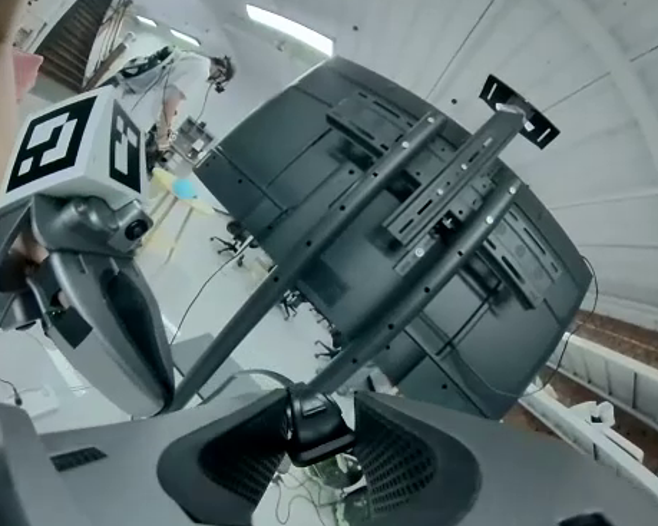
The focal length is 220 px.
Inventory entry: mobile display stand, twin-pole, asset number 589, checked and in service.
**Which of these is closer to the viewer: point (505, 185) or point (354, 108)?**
Point (505, 185)

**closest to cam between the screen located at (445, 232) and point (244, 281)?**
The screen located at (445, 232)

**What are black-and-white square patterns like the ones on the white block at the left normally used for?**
They are normally used as markers that let a camera work out an object's position and orientation.

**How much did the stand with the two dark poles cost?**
I can't tell its price from the photo.

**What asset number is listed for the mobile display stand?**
The listed asset number is 589.

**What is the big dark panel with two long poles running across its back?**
It looks like a large flat screen seen from behind, mounted on a stand.

